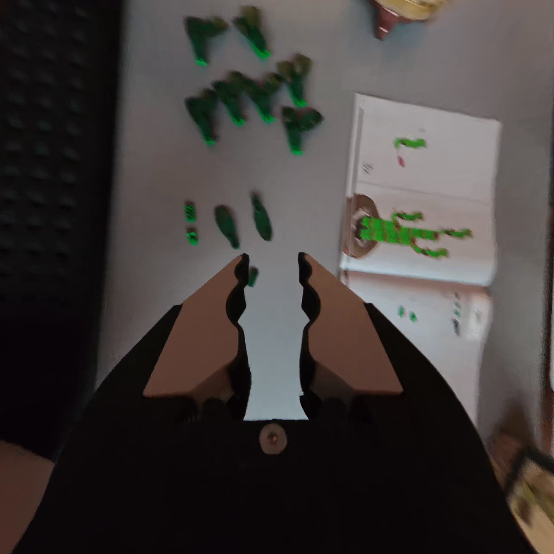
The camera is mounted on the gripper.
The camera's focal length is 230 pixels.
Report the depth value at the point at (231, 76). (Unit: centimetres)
It's roughly 23.8cm from the lens.

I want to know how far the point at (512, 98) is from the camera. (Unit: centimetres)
Roughly 28.1cm from the viewpoint.

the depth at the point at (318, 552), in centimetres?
3.7cm, roughly.

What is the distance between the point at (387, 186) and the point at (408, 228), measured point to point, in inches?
Around 2.1in, point to point.

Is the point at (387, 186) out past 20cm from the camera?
yep

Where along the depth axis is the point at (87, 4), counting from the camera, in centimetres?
About 21.1cm from the camera.

